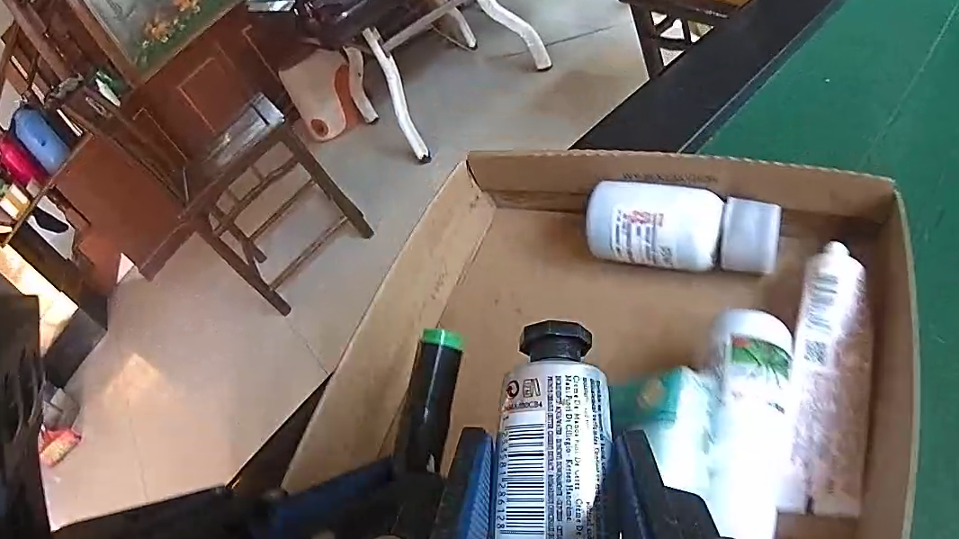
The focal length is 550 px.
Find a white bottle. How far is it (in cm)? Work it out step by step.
Pixel: (668, 227)
Edges: (585, 217), (778, 239)
Size in pixels = sqrt((778 - 585)**2 + (239 - 217)**2) = 194 px
Real size ~ 7.7 cm
Depth = focal length * real size / size in pixels = 550 * 7.7 / 194 = 21.8 cm
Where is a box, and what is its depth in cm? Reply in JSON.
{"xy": [498, 255], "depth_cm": 26.3}
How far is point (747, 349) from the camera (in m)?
0.162
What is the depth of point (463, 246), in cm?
26.8
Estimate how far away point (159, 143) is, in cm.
203.6
